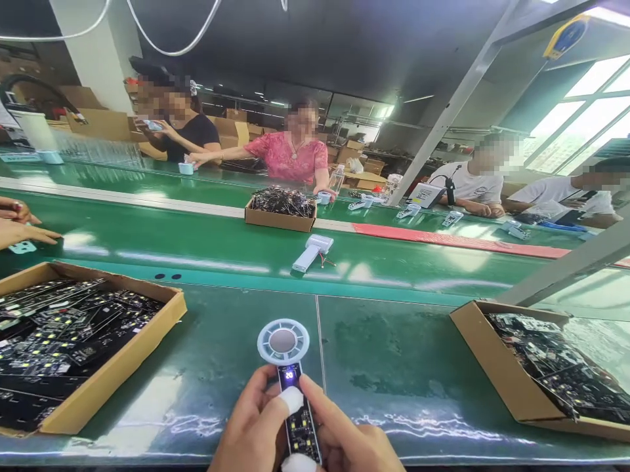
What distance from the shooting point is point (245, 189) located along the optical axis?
123.4 centimetres

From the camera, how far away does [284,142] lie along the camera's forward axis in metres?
1.127

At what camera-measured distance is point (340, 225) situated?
2.415ft

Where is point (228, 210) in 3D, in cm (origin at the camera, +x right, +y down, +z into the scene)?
(-27.2, -10.7, 63.0)

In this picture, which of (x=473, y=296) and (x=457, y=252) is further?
(x=457, y=252)

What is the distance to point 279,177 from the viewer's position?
1.156m

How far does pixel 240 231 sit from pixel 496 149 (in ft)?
4.672

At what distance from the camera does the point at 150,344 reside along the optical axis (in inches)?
9.48

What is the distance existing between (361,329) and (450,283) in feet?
1.108

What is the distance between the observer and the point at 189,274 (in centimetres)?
38.6

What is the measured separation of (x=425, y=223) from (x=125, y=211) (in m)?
1.487

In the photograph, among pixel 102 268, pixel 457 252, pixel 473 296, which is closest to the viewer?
pixel 102 268

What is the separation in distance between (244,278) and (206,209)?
1.183 feet

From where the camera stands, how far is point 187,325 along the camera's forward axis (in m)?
0.297

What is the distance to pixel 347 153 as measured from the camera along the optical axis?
4056 mm

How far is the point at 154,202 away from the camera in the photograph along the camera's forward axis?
624 mm

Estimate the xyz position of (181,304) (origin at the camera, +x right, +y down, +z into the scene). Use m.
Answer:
(-0.193, 0.132, 0.284)

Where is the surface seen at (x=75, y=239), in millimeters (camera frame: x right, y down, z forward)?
(-581, 10, 458)

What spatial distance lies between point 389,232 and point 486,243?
0.454 meters

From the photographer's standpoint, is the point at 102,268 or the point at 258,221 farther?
the point at 258,221

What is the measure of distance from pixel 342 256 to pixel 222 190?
103.9 centimetres

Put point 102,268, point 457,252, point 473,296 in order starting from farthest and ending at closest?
1. point 457,252
2. point 473,296
3. point 102,268
